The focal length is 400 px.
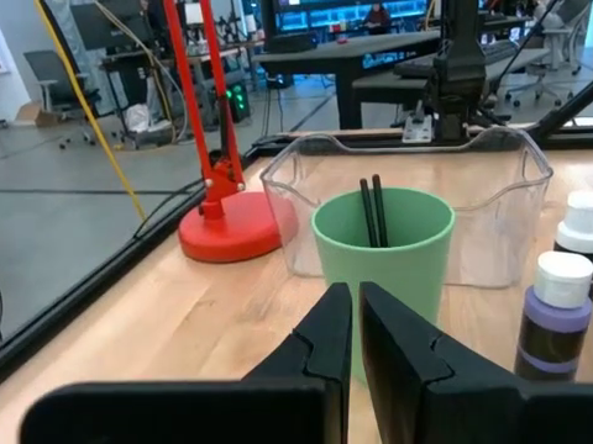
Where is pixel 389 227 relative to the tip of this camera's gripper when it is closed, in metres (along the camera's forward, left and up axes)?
(0.167, -0.050, 0.016)

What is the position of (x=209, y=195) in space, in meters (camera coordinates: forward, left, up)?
(0.489, 0.105, 0.032)

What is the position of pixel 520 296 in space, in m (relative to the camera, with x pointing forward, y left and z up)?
(0.339, -0.196, -0.065)

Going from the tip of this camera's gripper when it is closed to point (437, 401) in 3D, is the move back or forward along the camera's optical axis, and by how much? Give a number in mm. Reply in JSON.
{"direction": "back", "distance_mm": 55}

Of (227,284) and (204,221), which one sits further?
(204,221)

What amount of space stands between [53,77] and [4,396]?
5292 millimetres

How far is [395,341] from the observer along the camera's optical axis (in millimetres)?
71

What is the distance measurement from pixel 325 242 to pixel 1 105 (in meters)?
6.538

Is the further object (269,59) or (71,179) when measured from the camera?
(71,179)

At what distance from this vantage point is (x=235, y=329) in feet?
1.172

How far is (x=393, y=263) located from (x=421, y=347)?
0.481 feet

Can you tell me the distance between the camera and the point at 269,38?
4.293 ft

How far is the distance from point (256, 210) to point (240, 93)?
4948 millimetres

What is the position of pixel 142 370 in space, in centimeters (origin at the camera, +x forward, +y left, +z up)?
(33.1, 12.6, -12.2)

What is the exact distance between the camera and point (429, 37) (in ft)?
4.333

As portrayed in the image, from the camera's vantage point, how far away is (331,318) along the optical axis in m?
0.081

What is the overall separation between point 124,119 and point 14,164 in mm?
1265

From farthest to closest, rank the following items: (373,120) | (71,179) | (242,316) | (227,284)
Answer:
(71,179) > (373,120) > (227,284) > (242,316)

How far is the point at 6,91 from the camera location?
17.258 ft

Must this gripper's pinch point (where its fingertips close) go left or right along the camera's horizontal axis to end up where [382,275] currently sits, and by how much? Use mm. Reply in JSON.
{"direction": "right", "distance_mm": 32}

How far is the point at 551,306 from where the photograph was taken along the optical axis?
0.218 meters

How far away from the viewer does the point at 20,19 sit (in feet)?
16.160

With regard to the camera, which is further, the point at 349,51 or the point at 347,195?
the point at 349,51

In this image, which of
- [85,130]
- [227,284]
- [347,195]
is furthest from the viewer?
[85,130]

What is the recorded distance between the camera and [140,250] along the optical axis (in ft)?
1.612

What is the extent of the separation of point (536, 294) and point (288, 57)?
121.0 centimetres

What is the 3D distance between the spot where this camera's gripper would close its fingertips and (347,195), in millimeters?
174
